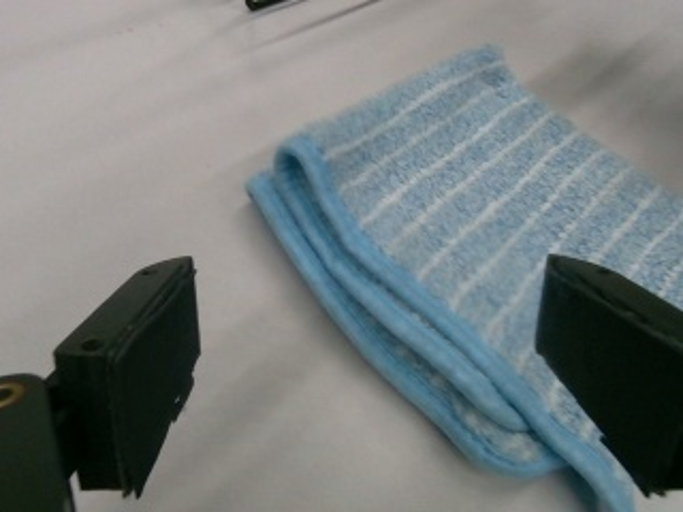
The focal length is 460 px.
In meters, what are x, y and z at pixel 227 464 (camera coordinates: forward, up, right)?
(0.137, -0.062, -0.034)

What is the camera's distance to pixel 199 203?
0.180 m

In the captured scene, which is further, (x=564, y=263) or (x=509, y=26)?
(x=509, y=26)

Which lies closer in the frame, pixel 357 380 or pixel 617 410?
pixel 617 410

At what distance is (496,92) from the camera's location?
0.753ft

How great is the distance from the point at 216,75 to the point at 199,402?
0.151 m

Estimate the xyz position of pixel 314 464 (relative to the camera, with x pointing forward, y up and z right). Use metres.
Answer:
(0.141, -0.064, -0.008)

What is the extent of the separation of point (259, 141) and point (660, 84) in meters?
0.244

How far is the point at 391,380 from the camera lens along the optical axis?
6.11 inches

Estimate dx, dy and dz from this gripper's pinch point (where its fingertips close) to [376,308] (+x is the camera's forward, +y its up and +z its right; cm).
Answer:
(4.1, -1.0, 0.8)

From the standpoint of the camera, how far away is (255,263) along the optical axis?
0.172 m

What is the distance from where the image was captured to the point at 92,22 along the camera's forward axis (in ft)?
0.721

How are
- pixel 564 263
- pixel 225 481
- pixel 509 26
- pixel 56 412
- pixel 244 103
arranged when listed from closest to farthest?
pixel 56 412
pixel 564 263
pixel 225 481
pixel 244 103
pixel 509 26

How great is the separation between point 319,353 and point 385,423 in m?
0.032

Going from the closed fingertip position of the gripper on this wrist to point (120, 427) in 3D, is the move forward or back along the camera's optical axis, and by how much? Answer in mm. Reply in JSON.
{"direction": "back", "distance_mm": 49}

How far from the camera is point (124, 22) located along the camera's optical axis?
22.4 cm

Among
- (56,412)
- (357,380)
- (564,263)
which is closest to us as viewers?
(56,412)

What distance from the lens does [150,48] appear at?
218 millimetres

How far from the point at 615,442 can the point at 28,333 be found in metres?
0.161

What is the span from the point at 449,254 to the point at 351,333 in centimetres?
5.8

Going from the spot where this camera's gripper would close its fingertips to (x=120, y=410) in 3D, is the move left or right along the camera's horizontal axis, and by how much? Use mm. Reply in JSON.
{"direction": "left", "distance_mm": 35}

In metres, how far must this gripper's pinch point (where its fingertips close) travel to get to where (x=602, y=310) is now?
0.052

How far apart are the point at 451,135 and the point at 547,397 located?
11.8 centimetres

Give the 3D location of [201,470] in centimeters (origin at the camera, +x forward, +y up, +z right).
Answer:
(13.4, -6.3, -4.1)

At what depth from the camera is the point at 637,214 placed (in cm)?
22.1

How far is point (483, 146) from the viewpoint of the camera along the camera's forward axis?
0.221m

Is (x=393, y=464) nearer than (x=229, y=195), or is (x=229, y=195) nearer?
(x=393, y=464)
